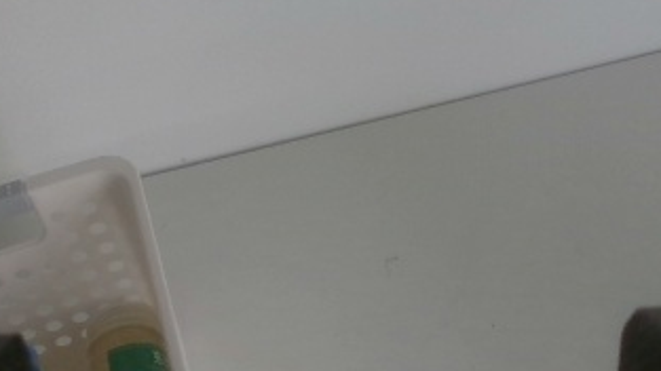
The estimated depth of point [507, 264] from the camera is fifty-eight centimetres.
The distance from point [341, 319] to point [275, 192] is eleven centimetres.
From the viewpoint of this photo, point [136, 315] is fifty-four centimetres away.
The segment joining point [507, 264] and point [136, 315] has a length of twenty-two centimetres.
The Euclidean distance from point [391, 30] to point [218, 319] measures twenty-one centimetres.
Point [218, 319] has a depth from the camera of fifty-eight centimetres.
